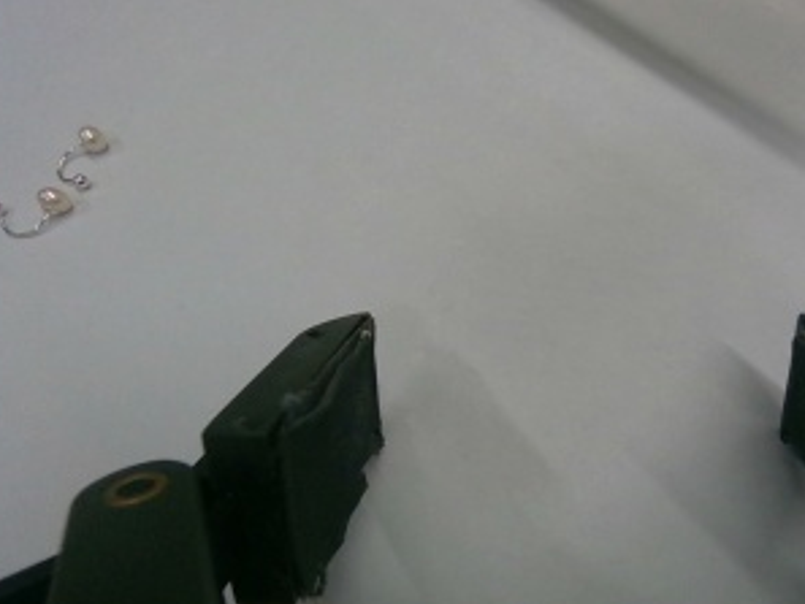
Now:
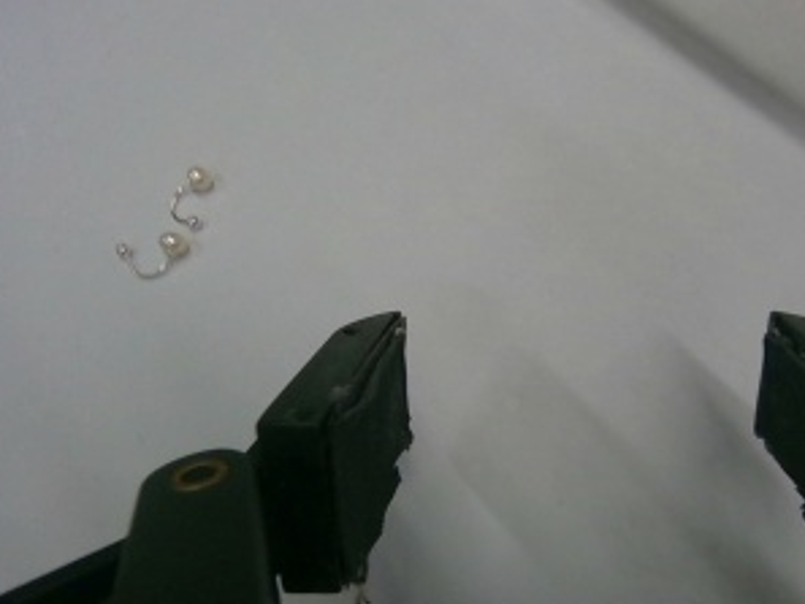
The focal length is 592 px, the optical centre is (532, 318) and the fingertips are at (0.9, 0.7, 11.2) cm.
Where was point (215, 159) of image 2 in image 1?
[112, 121]
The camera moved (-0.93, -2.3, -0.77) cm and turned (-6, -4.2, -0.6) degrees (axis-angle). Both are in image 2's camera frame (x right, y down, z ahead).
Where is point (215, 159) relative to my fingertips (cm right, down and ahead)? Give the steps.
Match in image 1: (112, 121)
Lens distortion: small
Corrected for the turn = (112, 121) rotated by (6, 4.2, 0.6) degrees = (161, 57)
Disparity in y = 57 − 159 = -102 px
Pixels from centre = 57 − 318 = -261 px
Depth = (focal length × move down − pixels from centre × move ahead) ÷ disparity = (592 × (-2.3) − (-261) × (-0.77)) ÷ (-102) = (-1361.6 − 200.97) ÷ (-102) = -1562.57 ÷ (-102) = 15.3 cm
Right of the camera = (x − centre x) × depth ÷ focal length = (215 − 532) × 15.3 ÷ 592 = -8.2 cm
Down from the camera = (y − centre y) × depth ÷ focal length = (159 − 318) × 15.3 ÷ 592 = -4.1 cm
Offset = (right, down, depth) − fingertips = (-8.2, -4.1, 15.3) − (0.9, 0.7, 11.2) = (-9.1, -4.8, 4.1) cm
Between the fingers? no
